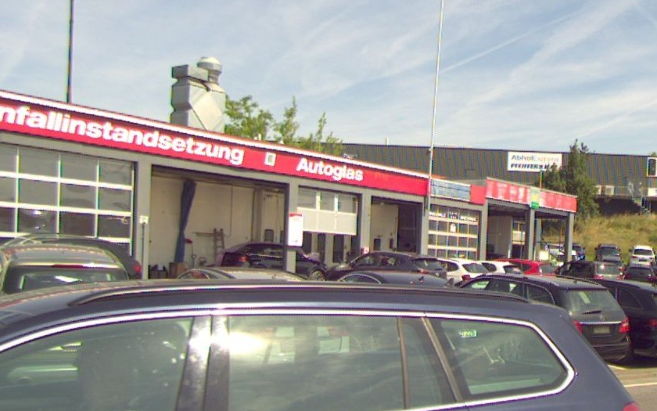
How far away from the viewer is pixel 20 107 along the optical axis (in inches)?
768

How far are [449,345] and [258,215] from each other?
28507 millimetres

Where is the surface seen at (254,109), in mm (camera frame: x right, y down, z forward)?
(-4620, -5768, 51019)

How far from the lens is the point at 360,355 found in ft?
9.66

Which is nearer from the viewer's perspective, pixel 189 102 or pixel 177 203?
pixel 177 203

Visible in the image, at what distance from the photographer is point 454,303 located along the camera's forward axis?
2.97 m

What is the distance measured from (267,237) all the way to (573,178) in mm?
52117

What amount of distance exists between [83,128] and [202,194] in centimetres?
1050

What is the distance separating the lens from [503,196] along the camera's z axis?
36643 mm

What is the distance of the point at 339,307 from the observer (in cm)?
279

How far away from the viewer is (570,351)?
10.4 feet

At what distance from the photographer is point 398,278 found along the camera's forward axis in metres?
3.18

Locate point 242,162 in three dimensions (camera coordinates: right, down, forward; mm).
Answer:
(-2624, -1248, 24599)

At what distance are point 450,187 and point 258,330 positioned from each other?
3093 cm

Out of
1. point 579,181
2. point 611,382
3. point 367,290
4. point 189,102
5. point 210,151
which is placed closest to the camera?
point 367,290

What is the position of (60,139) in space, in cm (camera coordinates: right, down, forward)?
(-660, -151, 2032)

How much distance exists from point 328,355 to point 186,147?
2050 centimetres

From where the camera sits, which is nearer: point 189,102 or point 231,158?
point 231,158

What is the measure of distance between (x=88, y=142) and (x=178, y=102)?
1866 centimetres

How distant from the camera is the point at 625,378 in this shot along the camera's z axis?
3162 mm

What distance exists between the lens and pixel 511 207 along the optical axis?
4410cm

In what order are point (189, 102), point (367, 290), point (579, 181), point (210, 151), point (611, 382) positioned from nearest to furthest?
point (367, 290)
point (611, 382)
point (210, 151)
point (189, 102)
point (579, 181)

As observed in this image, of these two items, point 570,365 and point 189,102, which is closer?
point 570,365
